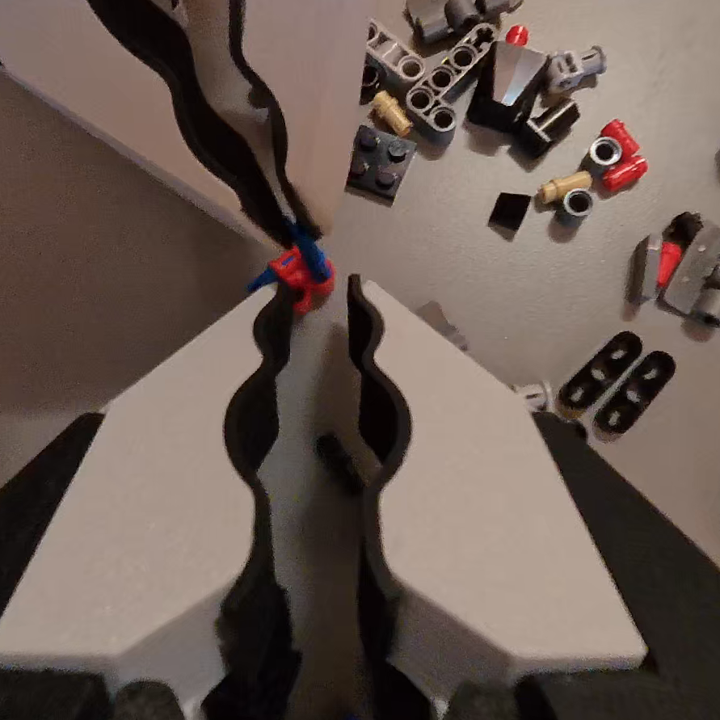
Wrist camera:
Let me know the depth of the tan pin at (564, 188).
It's about 6.5 inches away.
Now determine: the spot at pixel (355, 317) or the black square tile at (509, 212), which is farther from the camera?
Probably the black square tile at (509, 212).
From the camera's point of view, which is nearer: the spot at pixel (641, 130) or the spot at pixel (149, 675)?
The spot at pixel (149, 675) sits closer.
